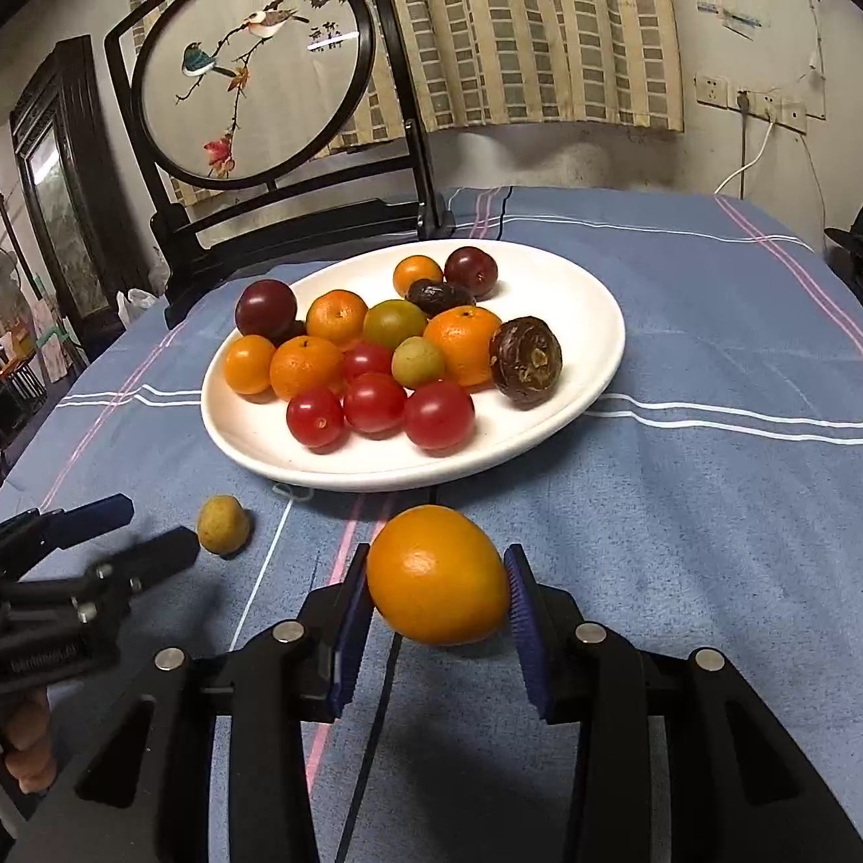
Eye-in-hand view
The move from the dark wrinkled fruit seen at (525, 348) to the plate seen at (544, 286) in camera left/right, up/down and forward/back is 3.3 cm right, 6.8 cm up and 8.1 cm forward.
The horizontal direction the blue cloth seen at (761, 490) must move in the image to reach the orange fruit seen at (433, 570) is left.
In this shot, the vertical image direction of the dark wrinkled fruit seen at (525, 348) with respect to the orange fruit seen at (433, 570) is up.
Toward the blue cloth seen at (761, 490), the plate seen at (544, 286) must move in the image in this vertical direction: down.
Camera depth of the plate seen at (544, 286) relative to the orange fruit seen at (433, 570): farther.
